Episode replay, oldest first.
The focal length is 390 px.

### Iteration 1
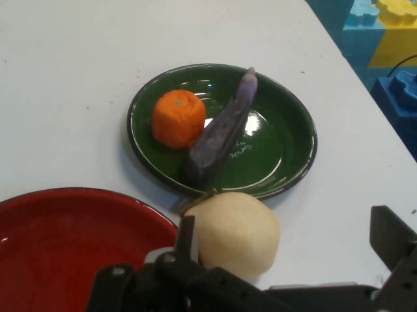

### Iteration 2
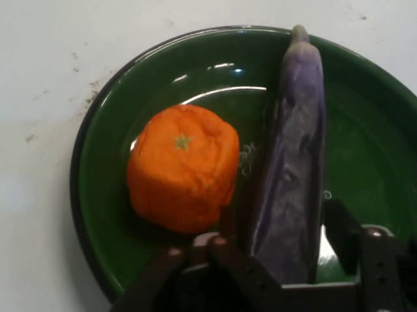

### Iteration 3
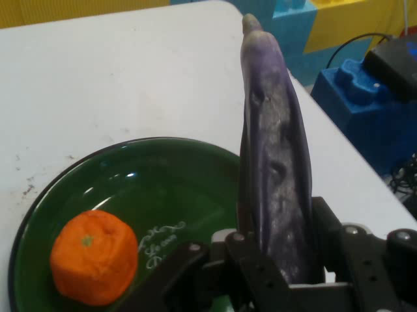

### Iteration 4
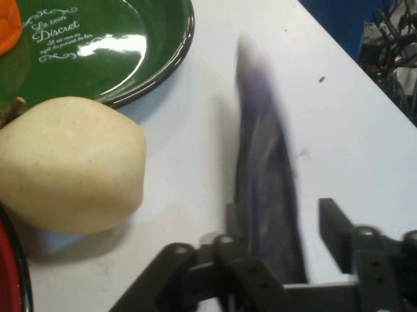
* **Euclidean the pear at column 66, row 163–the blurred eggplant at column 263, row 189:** 123mm
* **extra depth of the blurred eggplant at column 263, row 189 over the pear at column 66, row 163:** 59mm
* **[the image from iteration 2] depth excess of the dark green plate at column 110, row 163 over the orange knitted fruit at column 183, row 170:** 36mm
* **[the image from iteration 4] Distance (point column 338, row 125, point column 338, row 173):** 49mm
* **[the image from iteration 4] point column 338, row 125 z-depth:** 325mm
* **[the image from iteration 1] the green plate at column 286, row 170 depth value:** 460mm
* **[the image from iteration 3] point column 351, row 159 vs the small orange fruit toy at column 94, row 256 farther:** Point column 351, row 159
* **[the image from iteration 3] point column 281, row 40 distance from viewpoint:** 1130mm
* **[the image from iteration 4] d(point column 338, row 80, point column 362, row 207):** 127mm
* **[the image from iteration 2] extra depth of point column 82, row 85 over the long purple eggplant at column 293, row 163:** 61mm
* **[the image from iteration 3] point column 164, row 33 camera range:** 547mm
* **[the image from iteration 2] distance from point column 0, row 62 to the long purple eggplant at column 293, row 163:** 210mm
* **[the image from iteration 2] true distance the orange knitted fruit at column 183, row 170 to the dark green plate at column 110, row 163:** 57mm
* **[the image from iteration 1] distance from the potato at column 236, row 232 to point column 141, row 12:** 463mm
